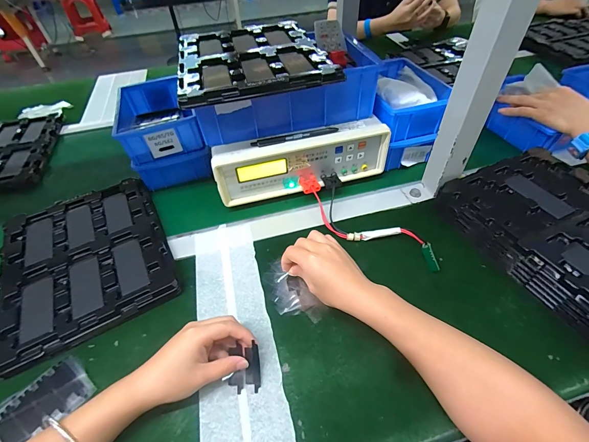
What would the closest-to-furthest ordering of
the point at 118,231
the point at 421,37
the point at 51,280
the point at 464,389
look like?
the point at 464,389, the point at 51,280, the point at 118,231, the point at 421,37

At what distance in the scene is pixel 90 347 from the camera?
1.218ft

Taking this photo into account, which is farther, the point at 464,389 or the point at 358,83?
the point at 358,83

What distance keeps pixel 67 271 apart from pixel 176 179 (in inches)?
9.04

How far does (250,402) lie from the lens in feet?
1.048

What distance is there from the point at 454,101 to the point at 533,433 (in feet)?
1.220

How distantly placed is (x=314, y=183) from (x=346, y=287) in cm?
21.0

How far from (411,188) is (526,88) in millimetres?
353

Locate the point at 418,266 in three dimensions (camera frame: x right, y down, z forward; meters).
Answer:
(0.173, 0.063, 0.416)

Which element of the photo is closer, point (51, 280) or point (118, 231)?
point (51, 280)

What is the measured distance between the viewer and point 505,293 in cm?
38.2

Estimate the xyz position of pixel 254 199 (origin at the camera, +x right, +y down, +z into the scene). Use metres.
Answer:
(-0.068, -0.037, 0.512)

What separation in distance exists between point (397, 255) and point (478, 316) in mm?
121

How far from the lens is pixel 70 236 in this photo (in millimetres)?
471

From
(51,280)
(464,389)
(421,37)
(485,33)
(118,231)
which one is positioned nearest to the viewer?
(464,389)

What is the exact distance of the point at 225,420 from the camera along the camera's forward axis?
31.0 cm

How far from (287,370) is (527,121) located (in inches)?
23.21

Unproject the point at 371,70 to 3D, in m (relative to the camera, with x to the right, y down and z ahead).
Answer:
(0.114, -0.222, 0.443)

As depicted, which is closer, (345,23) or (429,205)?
(429,205)

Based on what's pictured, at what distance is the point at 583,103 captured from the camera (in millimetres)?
489

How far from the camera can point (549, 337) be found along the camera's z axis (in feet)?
1.118

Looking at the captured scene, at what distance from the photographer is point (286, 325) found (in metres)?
0.374

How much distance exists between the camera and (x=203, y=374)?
30.6 centimetres
